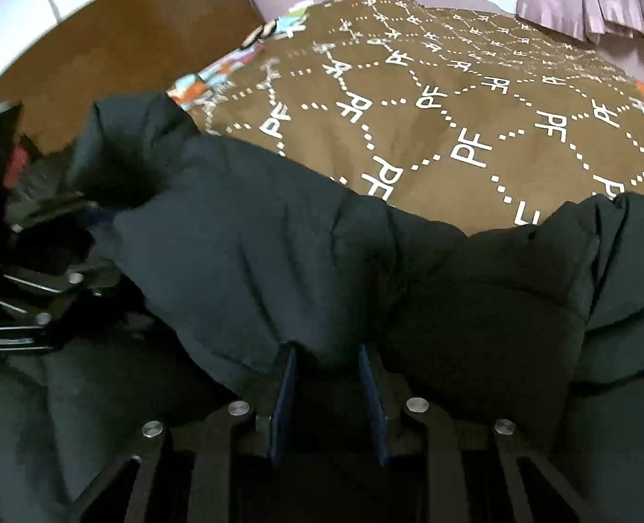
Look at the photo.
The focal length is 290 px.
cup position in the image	No cup in this image.
pixel of the jacket	(258, 245)
